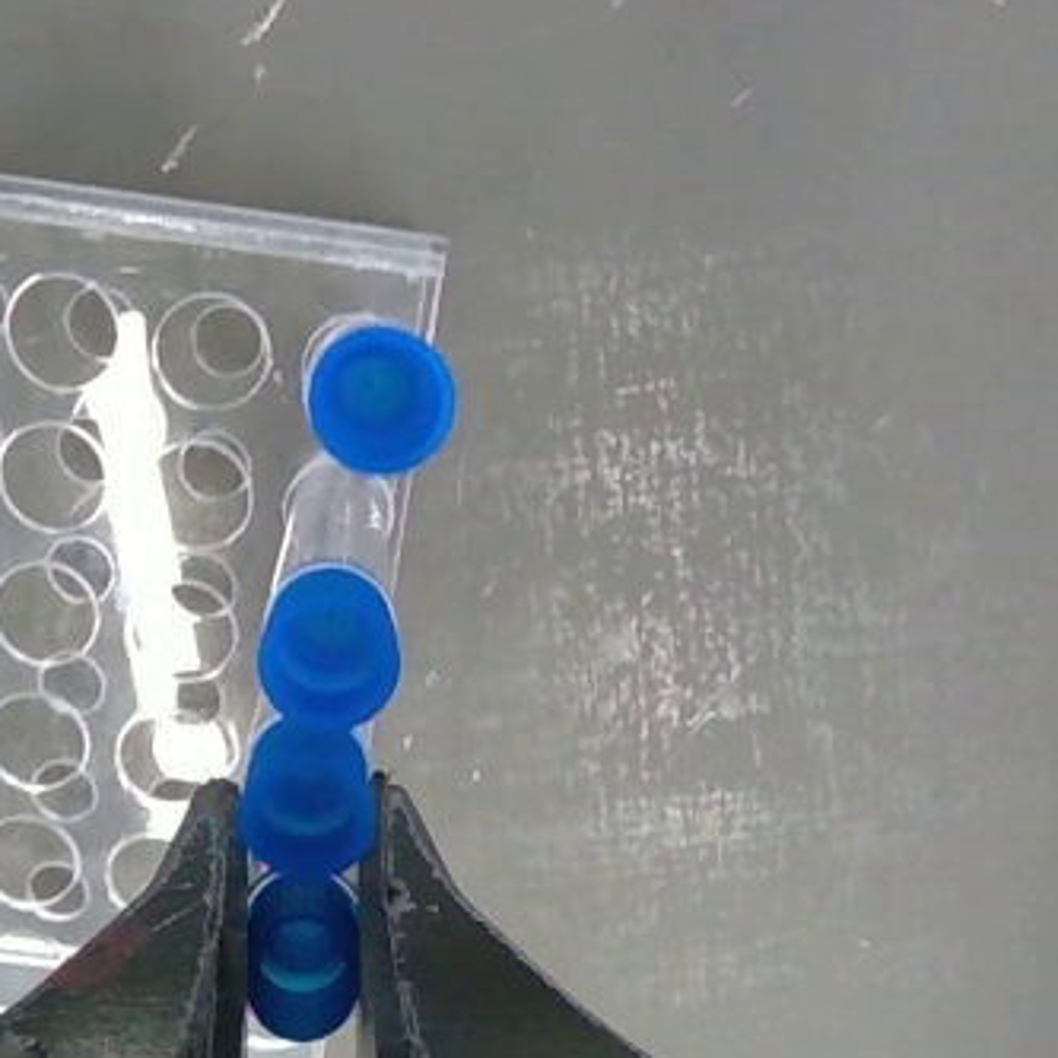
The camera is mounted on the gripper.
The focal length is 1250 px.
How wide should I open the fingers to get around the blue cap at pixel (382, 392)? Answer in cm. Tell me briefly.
I'd put it at 1.3 cm.
